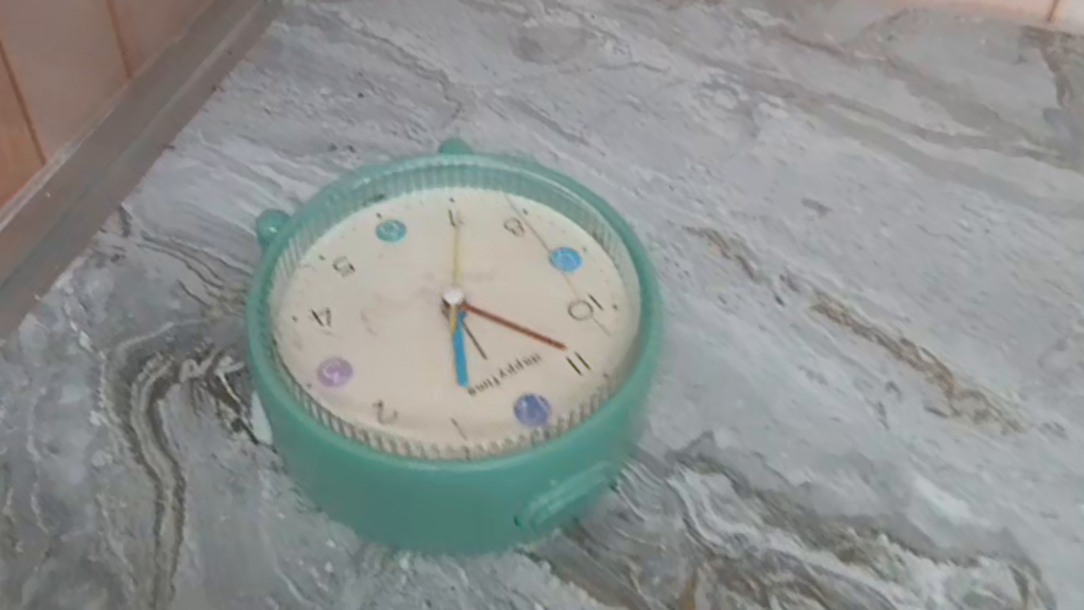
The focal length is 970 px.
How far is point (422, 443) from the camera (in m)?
0.25
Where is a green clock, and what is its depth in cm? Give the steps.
Position in the image: (451, 308)
Endpoints: (264, 411), (657, 289)
Span in the image = √((657 − 264)² + (411 − 289)²) = 412 px
Physical span ≈ 11.5 cm
Depth = focal length × physical span / span in the image = 970 × 11.5 / 412 = 27.1 cm
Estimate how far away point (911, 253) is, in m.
0.34
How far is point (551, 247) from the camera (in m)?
0.30
